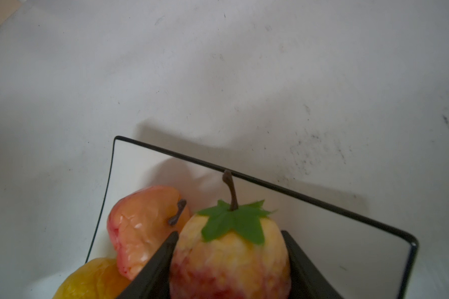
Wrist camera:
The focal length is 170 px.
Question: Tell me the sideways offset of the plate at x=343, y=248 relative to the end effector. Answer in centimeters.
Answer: 6.6 cm to the right

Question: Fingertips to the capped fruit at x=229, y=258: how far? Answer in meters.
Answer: ~0.030 m

